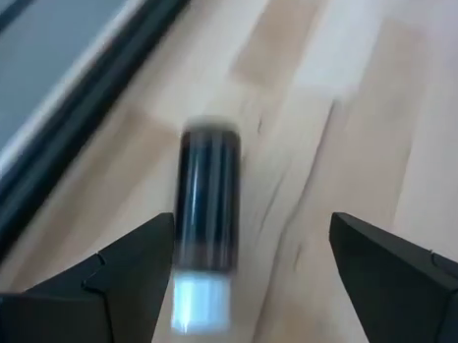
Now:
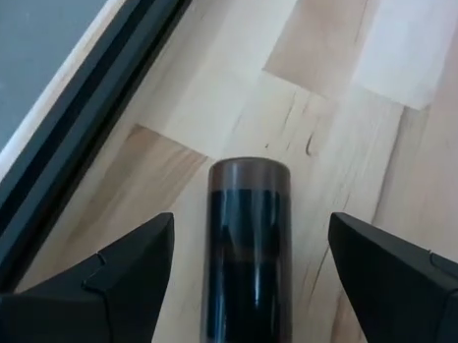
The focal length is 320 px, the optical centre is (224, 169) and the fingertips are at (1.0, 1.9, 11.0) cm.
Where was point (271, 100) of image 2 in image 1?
[232, 93]
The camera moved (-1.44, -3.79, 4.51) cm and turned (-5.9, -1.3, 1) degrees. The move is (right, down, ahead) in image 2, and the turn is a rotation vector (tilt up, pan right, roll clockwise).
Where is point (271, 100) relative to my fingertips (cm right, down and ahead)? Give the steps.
In image 1: (232, 93)
Lens distortion: small
Without the rotation = (232, 93) rotated by (5.9, 1.3, -1) degrees = (238, 57)
Shift in y = 57 − 100 = -43 px
Pixels from centre = 57 − 169 = -112 px
Depth = (focal length × move down − pixels from centre × move ahead) ÷ shift = (320 × (-3.79) − (-112) × 4.51) ÷ (-43) = (-1212.8 − (-505.12)) ÷ (-43) = -707.68 ÷ (-43) = 16.5 cm
Right of the camera = (x − centre x) × depth ÷ focal length = (271 − 224) × 16.5 ÷ 320 = 2.4 cm
Down from the camera = (y − centre y) × depth ÷ focal length = (100 − 169) × 16.5 ÷ 320 = -3.6 cm
Offset = (right, down, depth) − fingertips = (2.4, -3.6, 16.5) − (1.0, 1.9, 11.0) = (1.4, -5.5, 5.5) cm
If I closed now, would that point be between the fingertips? no
